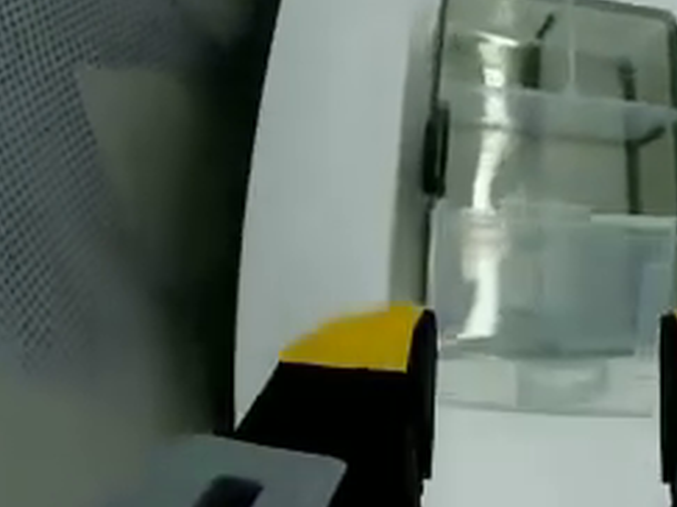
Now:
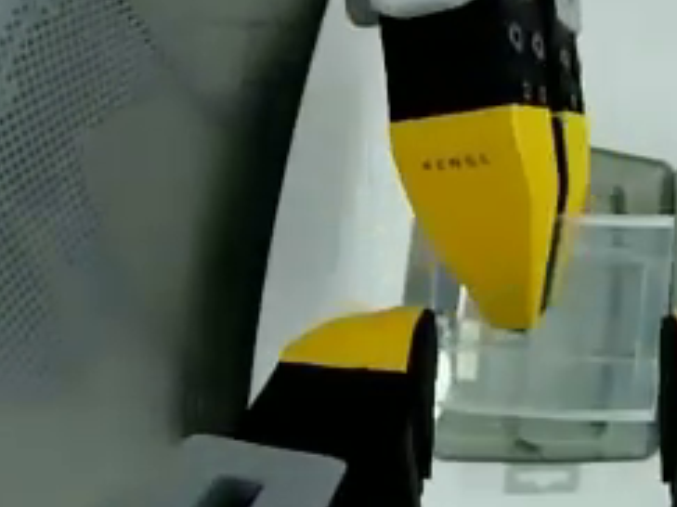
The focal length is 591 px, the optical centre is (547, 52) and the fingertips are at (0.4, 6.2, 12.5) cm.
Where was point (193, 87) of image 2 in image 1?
out of view
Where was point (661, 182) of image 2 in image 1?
[667, 42]
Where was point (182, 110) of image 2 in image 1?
[158, 17]
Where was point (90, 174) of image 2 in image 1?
[62, 72]
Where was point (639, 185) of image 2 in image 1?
[645, 49]
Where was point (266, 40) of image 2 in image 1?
out of view
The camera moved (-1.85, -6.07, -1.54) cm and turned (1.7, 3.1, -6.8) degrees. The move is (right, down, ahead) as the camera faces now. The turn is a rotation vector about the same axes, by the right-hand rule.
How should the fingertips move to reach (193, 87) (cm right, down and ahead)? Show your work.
In image 1: out of view, so can't triangulate
Estimated depth ≈ 24.7 cm
Right of the camera ≈ -17.0 cm
Down from the camera ≈ 1.7 cm
Offset = (right, down, depth) - fingertips = (-17.0, 1.7, 24.7) - (0.4, 6.2, 12.5) = (-17.4, -4.5, 12.2) cm
Is that point where the fingertips would close? no
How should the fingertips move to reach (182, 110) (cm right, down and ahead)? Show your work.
In image 1: (158, 17)
Lens distortion: too large to triangulate
Estimated depth ≈ 24.2 cm
Right of the camera ≈ -17.4 cm
Down from the camera ≈ 2.7 cm
Offset = (right, down, depth) - fingertips = (-17.4, 2.7, 24.2) - (0.4, 6.2, 12.5) = (-17.8, -3.5, 11.7) cm
Is that point where the fingertips would close? no
